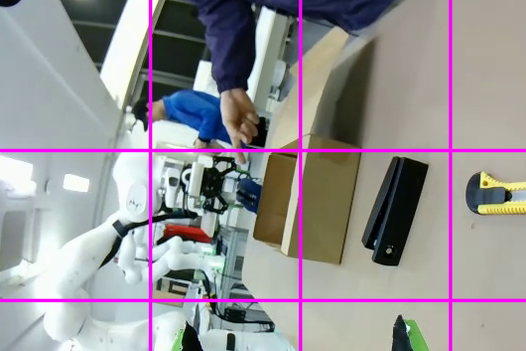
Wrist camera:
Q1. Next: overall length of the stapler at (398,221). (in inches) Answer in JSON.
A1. {"estimate_in": 4.8}

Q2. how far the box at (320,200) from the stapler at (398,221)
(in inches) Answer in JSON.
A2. {"estimate_in": 6.2}

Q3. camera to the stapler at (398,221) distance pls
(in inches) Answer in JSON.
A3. {"estimate_in": 15.4}

